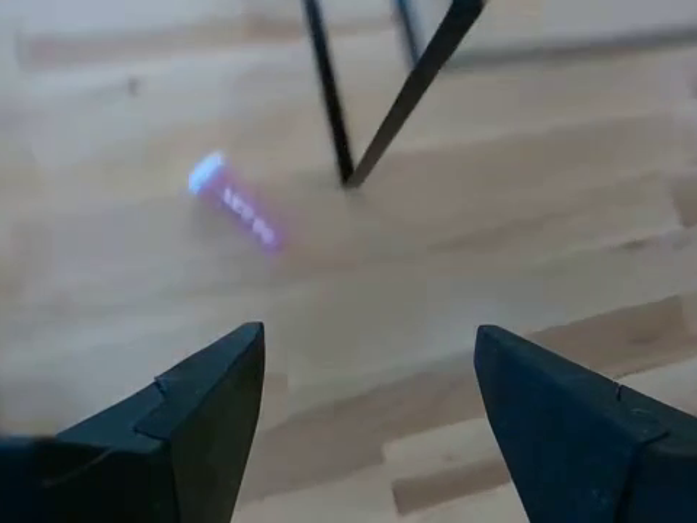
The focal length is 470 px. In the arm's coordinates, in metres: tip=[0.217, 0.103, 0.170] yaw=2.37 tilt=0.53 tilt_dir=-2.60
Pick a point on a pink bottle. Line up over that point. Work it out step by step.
Pink bottle: at (237, 208)
Where the gripper would land: (310, 345)
Gap right in the image ≈ -0.048 m
Gap up in the image ≈ 0.085 m
Image right, in the arm's axes = (cos(yaw), sin(yaw)) = (cos(2.37), sin(2.37)) = (-0.717, 0.697)
Image up, in the arm's axes = (-sin(yaw), cos(yaw)) = (-0.697, -0.717)
Move = gap right × image right + gap up × image up = -0.048 × (-0.717, 0.697) + 0.085 × (-0.697, -0.717) = (-0.025, -0.094) m
Target = tip + move = (0.217, 0.103) + (-0.025, -0.094) = (0.192, 0.009) m
Length of the move = √((-0.025)² + (-0.094)²) = 0.097 m
Lined up before the move (within 0.02 m)? 0.097 ≥ 0.02, so no
